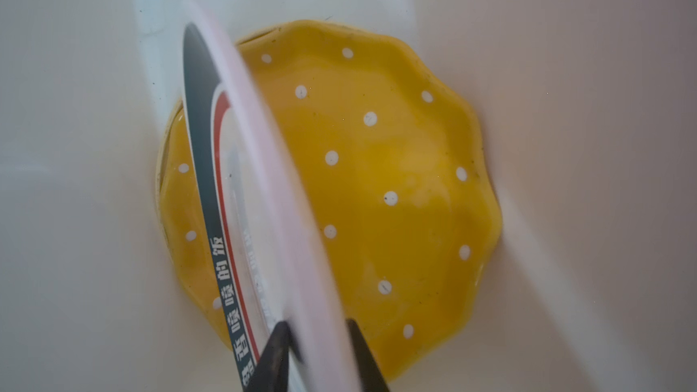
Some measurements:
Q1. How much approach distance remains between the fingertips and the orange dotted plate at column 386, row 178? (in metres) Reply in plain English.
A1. The remaining forward travel before the fingers are even with the orange dotted plate at column 386, row 178 is 0.079 metres.

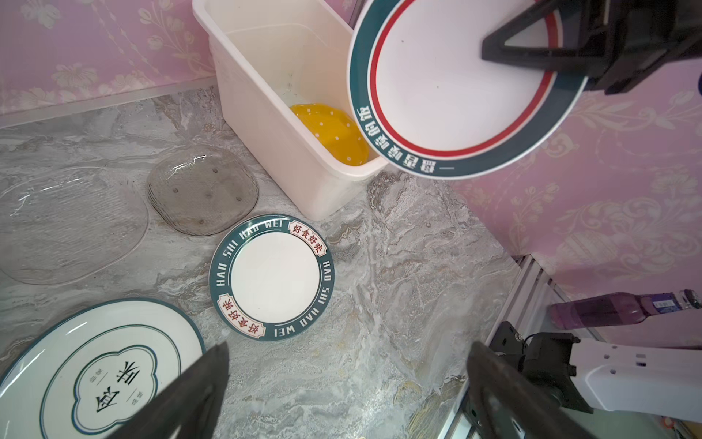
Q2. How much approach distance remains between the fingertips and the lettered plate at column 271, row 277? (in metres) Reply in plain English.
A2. The remaining forward travel before the fingers are even with the lettered plate at column 271, row 277 is 0.235 metres.

